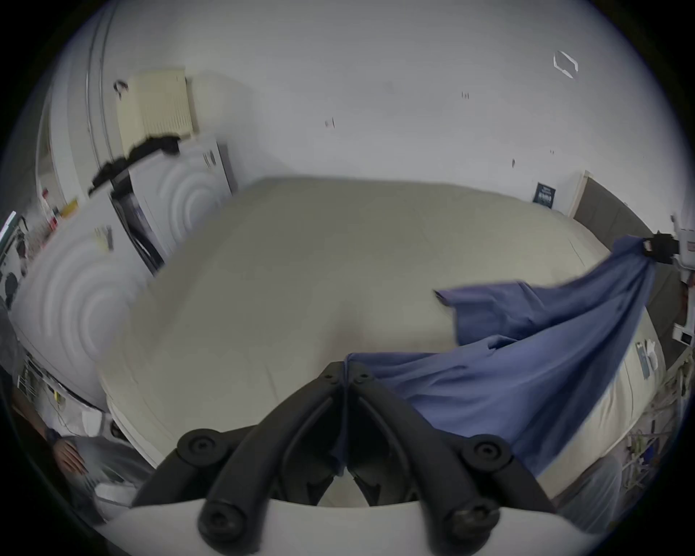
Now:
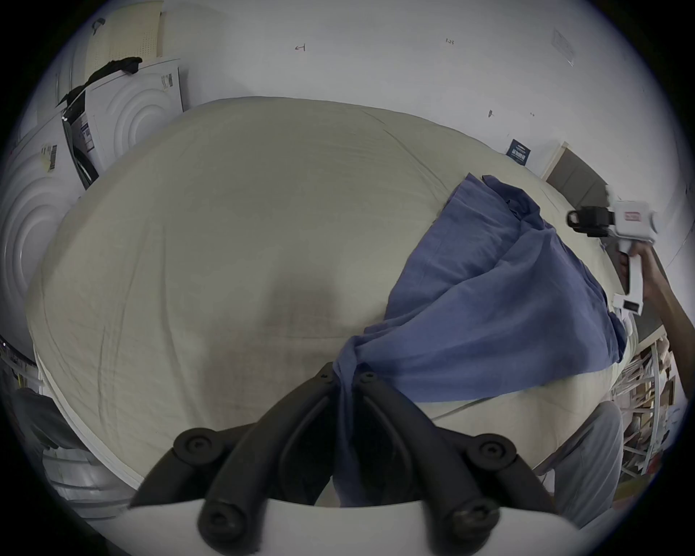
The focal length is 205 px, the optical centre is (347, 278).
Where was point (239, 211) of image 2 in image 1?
[322, 358]
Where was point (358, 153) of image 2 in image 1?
[401, 281]
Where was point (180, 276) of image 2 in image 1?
hidden
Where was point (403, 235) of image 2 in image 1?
hidden
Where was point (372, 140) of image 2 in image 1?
[411, 256]
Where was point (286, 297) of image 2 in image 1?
hidden
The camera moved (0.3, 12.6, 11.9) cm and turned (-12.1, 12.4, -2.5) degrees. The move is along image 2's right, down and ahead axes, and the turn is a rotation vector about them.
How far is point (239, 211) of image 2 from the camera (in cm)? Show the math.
Match in image 1: (322, 358)
Lens distortion: too large to triangulate
Estimated depth ≈ 18.7 cm
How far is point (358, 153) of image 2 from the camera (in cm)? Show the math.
Match in image 1: (401, 281)
Lens distortion: too large to triangulate
Estimated depth ≈ 29.6 cm
